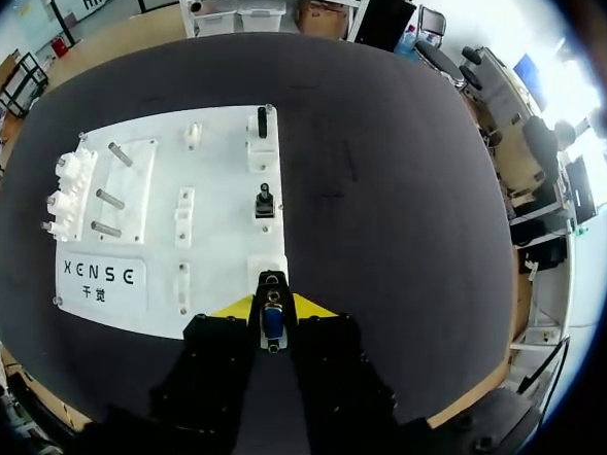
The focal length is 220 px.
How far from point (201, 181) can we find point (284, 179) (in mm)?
85

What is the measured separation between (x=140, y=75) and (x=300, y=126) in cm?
29.3

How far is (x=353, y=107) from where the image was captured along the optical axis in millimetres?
263

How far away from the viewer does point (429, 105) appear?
308mm

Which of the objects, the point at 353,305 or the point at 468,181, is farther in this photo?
the point at 468,181

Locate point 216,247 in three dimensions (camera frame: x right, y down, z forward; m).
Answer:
(-0.078, 0.019, 0.187)

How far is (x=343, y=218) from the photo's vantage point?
22.4 cm

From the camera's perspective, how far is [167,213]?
7.19 inches

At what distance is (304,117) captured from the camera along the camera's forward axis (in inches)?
9.57

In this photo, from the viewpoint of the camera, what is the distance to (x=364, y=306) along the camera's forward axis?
209 millimetres

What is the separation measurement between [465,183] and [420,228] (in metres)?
0.15

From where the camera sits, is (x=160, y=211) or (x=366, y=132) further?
(x=366, y=132)

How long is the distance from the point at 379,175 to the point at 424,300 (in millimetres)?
160

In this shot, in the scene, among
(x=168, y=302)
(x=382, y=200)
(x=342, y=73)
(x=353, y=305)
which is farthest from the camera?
(x=342, y=73)

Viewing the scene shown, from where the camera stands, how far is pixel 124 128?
188mm

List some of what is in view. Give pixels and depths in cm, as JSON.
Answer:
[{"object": "white board", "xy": [224, 164], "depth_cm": 20.4}, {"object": "small dark connector", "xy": [271, 323], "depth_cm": 10.1}]

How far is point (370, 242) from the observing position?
22.4 centimetres

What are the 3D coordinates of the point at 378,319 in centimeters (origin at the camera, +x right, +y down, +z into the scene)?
(8.1, 9.8, 20.9)
